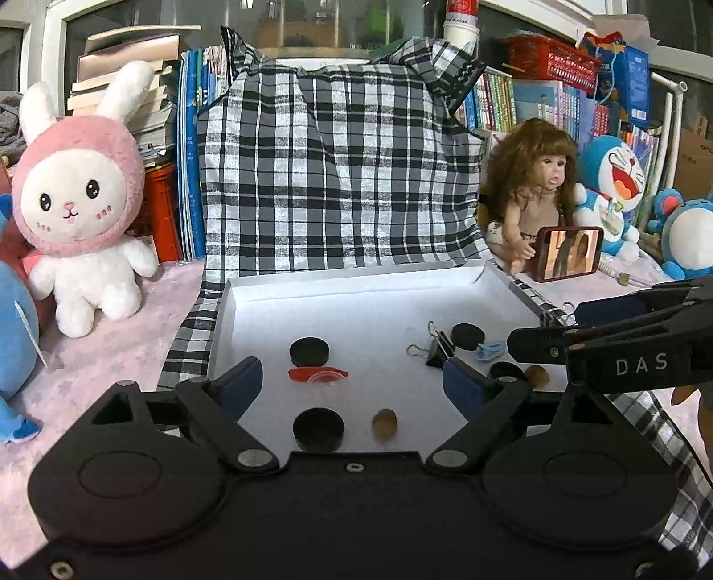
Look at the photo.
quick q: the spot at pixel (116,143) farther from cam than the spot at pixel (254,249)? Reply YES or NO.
NO
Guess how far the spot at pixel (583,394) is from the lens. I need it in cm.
Somewhere near 7.5 cm.
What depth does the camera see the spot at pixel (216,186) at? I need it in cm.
Close to 36.7 cm.
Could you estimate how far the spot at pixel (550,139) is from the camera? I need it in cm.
Somewhere near 40.5 cm.
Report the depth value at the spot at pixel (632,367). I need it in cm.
The spot at pixel (632,367) sits about 7.5 cm away.
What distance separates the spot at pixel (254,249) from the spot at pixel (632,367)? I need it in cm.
I'd say 39.3 cm.
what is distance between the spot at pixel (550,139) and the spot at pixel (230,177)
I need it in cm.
Approximately 45.3 cm.
